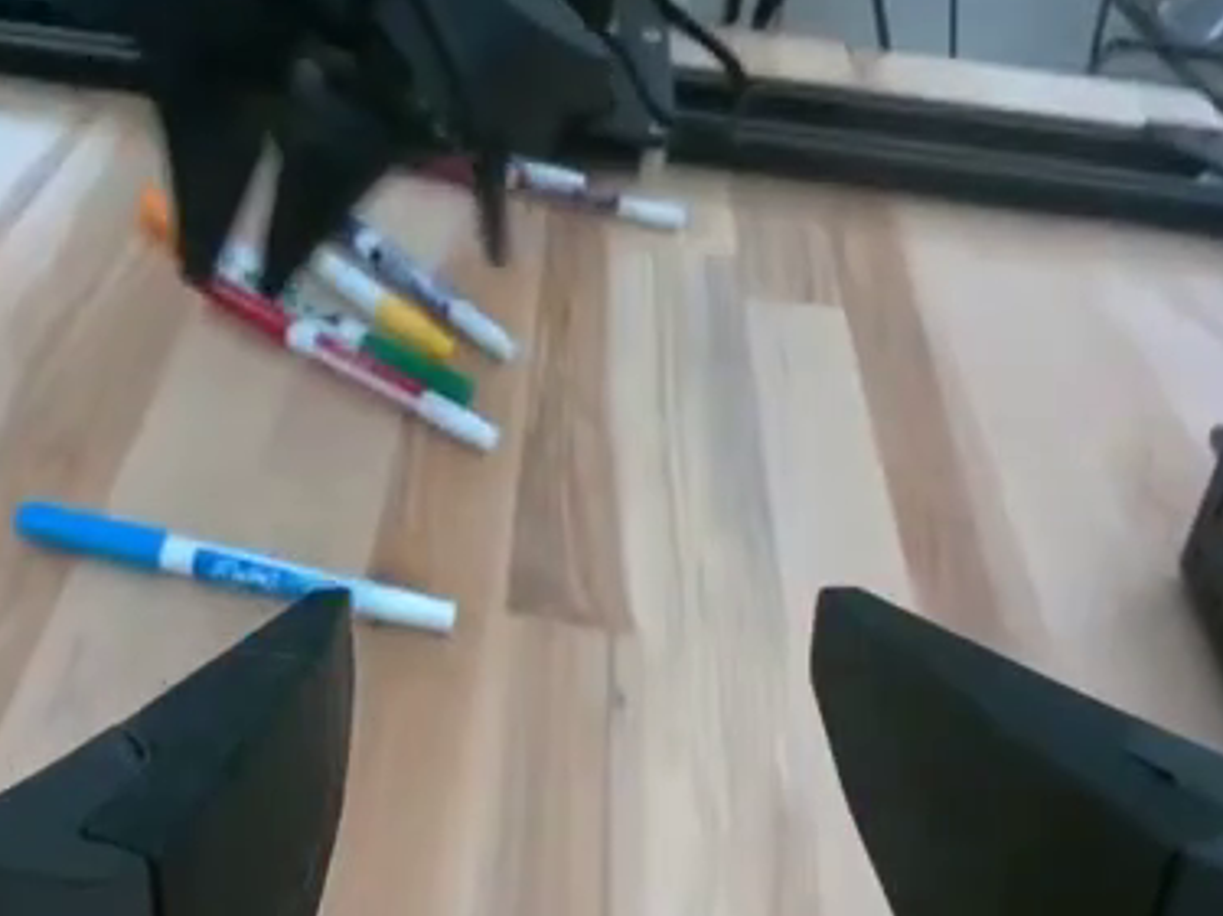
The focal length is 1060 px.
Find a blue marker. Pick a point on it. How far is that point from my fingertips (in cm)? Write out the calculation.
Where the fingertips would meet: at (585, 621), depth ≈ 10.9 cm
Blue marker: at (220, 568), depth ≈ 31.3 cm
Ahead = object depth − fingertip depth = 31.3 − 10.9 = 20.4 cm
Right of the fingertips ≈ -8.8 cm
Down from the fingertips ≈ 1.9 cm
Distance = √(ahead² + right² + down²) = √(20.4² + (-8.8)² + 1.9²) = 22.3 cm
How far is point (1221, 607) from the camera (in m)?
0.326
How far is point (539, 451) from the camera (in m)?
0.374
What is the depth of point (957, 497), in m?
0.377
